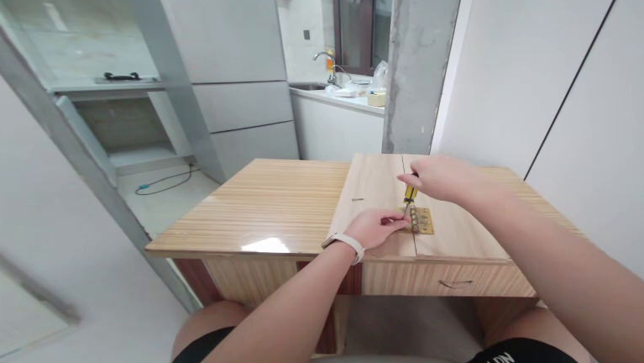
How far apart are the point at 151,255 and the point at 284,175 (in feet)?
1.175

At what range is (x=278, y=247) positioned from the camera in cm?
54.8

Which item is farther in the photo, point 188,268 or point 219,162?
point 219,162

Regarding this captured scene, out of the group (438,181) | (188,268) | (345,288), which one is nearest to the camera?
(438,181)

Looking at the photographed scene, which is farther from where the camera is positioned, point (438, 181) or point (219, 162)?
point (219, 162)

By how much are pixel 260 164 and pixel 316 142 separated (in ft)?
3.892

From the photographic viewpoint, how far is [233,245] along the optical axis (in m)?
0.562

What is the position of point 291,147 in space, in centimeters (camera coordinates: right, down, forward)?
(-21.4, -33.9, 204.1)

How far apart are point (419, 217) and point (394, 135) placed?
0.683 m

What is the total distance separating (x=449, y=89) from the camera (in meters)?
0.820

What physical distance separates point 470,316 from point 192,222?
3.656 feet

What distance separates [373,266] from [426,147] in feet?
2.290

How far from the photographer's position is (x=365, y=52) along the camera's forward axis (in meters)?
1.929

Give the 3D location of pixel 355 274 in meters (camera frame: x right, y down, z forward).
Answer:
(0.070, 0.246, 0.545)

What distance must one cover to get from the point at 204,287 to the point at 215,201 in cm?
25.1

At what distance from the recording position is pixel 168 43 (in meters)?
1.432

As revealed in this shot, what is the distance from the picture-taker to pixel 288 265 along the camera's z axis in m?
0.575

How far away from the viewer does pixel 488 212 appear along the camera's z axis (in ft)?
0.893

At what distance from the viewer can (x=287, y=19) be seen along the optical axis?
2.418 meters

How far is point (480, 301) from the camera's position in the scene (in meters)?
0.986

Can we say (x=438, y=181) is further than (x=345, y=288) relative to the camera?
No

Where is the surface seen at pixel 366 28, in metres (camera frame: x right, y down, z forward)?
(0.313, -1.488, 1.804)

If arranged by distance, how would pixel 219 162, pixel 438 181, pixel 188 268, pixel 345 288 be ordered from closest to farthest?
1. pixel 438 181
2. pixel 345 288
3. pixel 188 268
4. pixel 219 162
